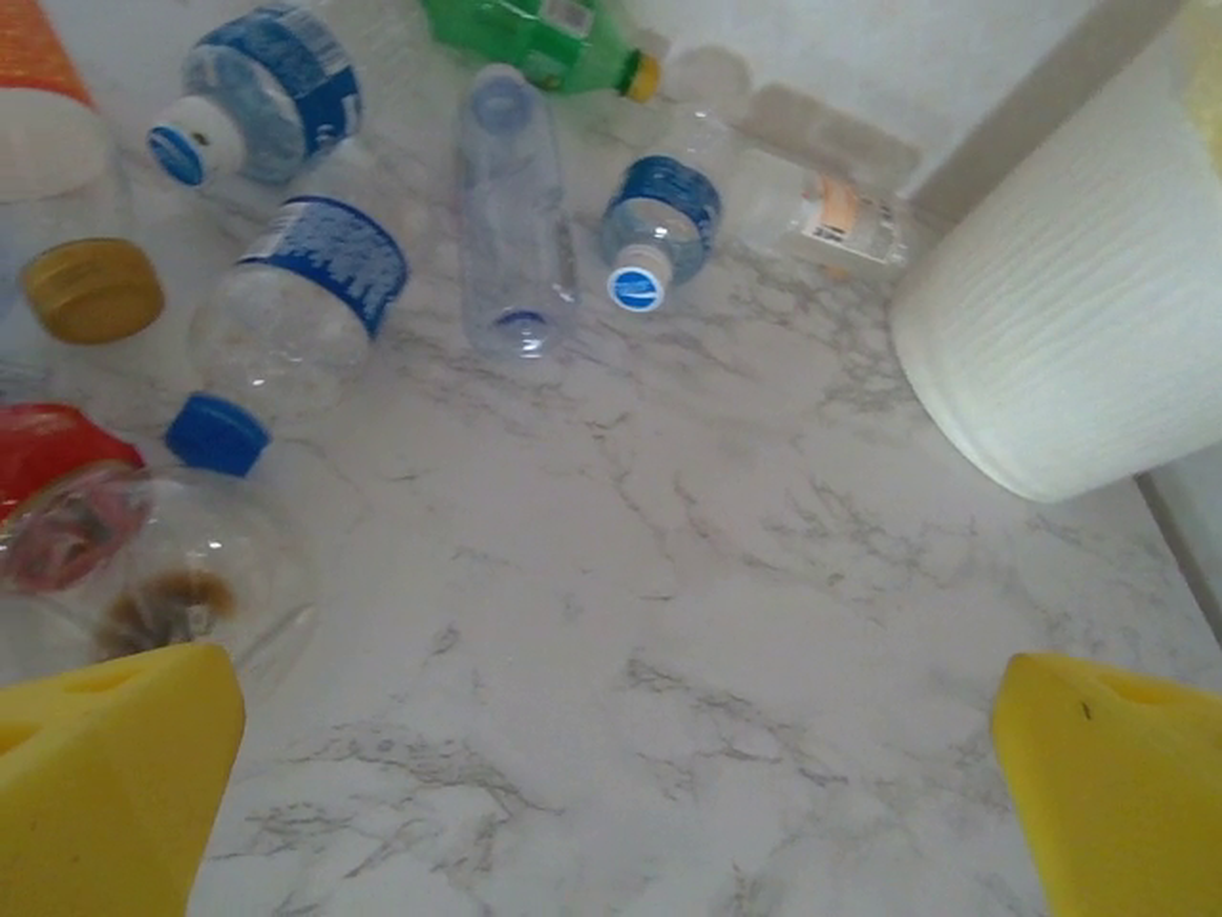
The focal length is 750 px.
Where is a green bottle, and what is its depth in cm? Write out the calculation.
Pixel: (562, 42)
Edge pixels: (433, 31), (645, 53)
Size in pixels = √((645 − 433)² + (53 − 31)²) = 213 px
Real size ≈ 13.9 cm
Depth = focal length × real size / size in pixels = 750 × 13.9 / 213 = 48.9 cm
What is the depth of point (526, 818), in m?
0.274
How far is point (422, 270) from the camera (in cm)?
37.6
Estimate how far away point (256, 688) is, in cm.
25.1
